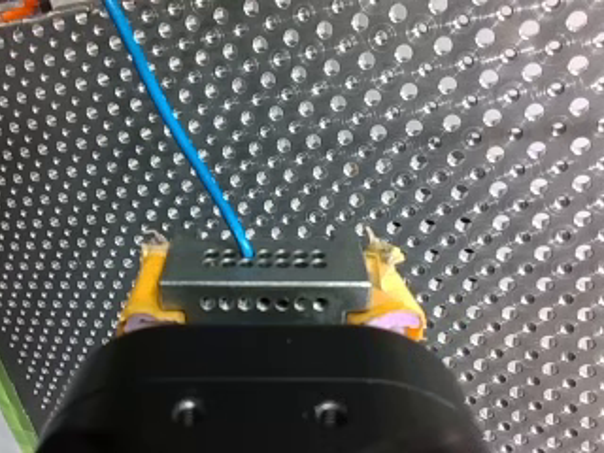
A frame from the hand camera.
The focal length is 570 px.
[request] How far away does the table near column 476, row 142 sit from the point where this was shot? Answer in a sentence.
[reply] From the viewpoint of this photo, the table near column 476, row 142 is 0.311 m away.
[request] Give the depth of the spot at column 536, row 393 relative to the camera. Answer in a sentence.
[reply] The estimated depth of the spot at column 536, row 393 from the camera is 0.367 m.
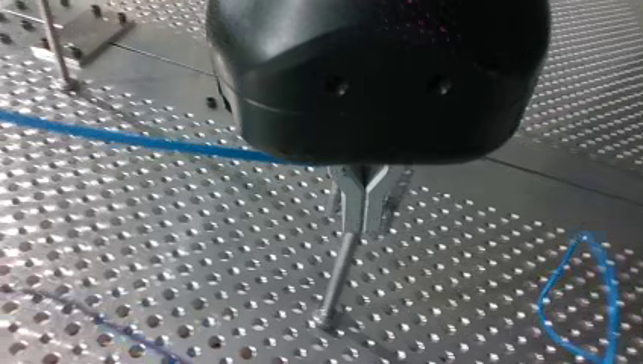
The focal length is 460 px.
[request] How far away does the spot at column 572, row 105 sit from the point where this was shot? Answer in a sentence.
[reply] From the viewpoint of this photo, the spot at column 572, row 105 is 0.544 m away.
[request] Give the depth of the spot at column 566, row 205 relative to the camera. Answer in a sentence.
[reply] The estimated depth of the spot at column 566, row 205 from the camera is 0.423 m.
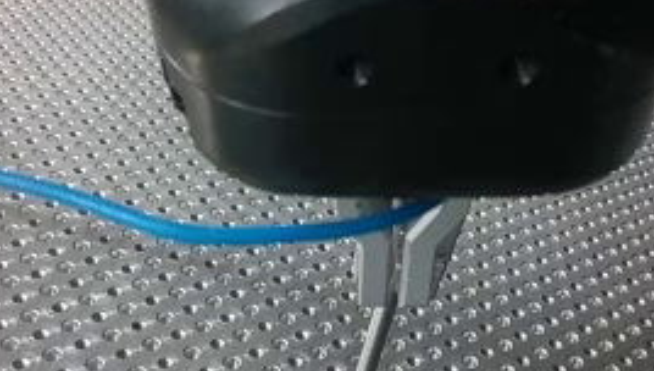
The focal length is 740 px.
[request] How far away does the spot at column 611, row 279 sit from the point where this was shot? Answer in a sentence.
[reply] From the viewpoint of this photo, the spot at column 611, row 279 is 0.476 m away.
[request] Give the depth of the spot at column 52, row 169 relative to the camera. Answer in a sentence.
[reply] The estimated depth of the spot at column 52, row 169 from the camera is 0.467 m.
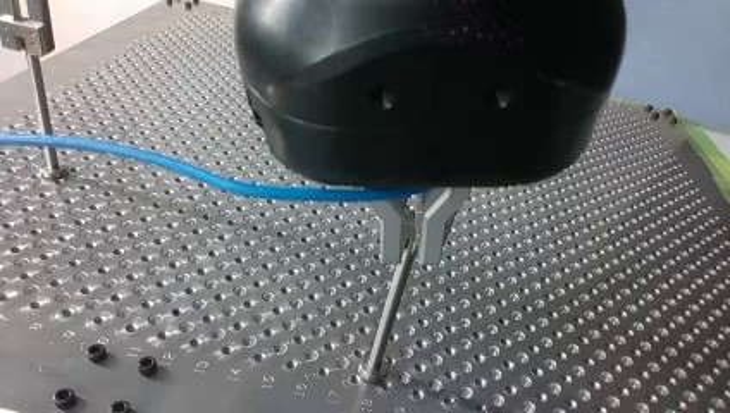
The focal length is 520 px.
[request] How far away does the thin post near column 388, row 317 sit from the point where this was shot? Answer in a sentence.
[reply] From the viewpoint of this photo, the thin post near column 388, row 317 is 0.298 m away.
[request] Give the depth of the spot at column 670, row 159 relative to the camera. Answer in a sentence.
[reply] The estimated depth of the spot at column 670, row 159 from the camera is 0.687 m.
